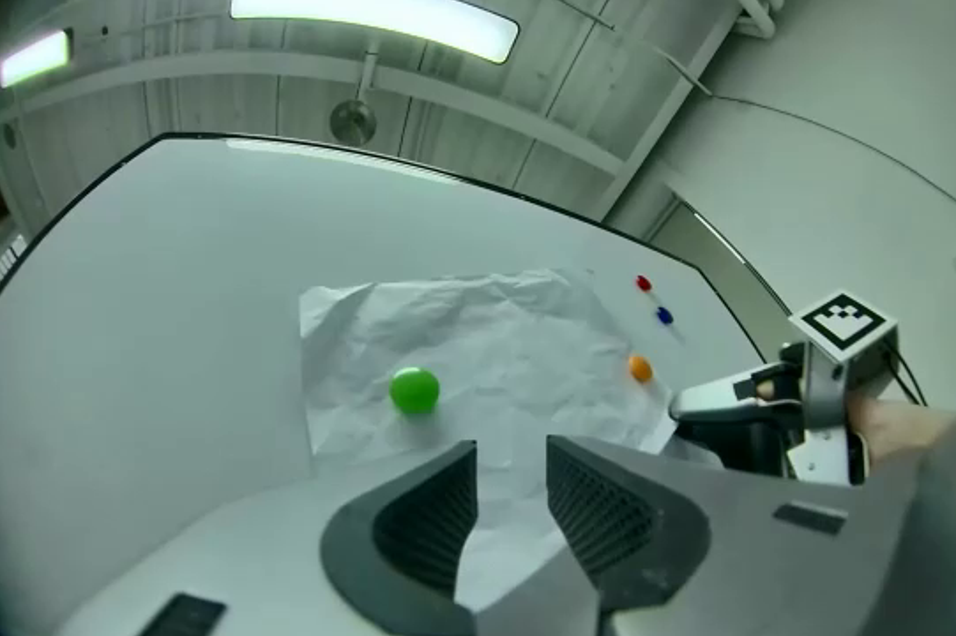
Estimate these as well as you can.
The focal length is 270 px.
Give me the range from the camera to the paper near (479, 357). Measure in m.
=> 0.195 m
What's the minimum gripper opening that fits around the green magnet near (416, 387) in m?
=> 0.028 m
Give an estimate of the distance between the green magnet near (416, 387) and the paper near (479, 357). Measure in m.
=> 0.062 m
